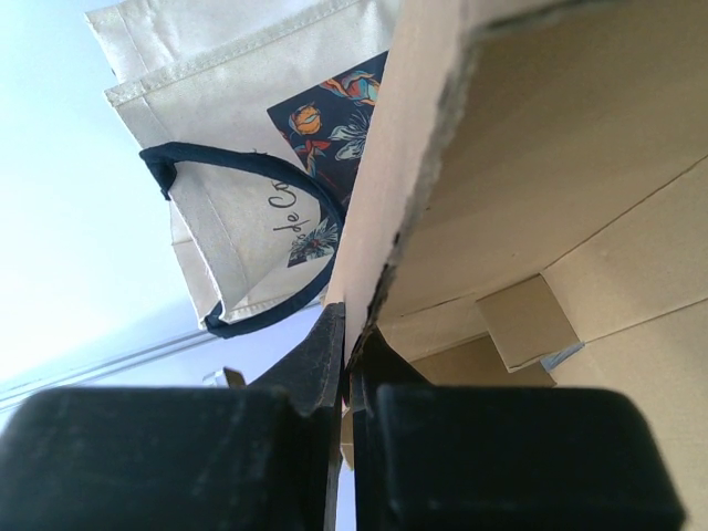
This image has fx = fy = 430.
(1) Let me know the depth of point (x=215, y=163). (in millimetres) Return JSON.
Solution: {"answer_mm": 301}
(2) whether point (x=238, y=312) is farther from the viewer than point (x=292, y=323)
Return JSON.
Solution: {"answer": false}
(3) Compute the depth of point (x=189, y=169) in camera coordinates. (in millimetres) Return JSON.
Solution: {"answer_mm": 308}
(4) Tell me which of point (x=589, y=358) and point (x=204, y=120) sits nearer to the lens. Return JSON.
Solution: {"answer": "point (x=589, y=358)"}
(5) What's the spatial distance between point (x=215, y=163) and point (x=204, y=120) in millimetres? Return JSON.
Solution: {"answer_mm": 58}
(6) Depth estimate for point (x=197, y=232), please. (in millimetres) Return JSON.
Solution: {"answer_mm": 307}
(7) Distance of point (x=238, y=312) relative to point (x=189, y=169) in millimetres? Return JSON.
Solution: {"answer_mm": 144}
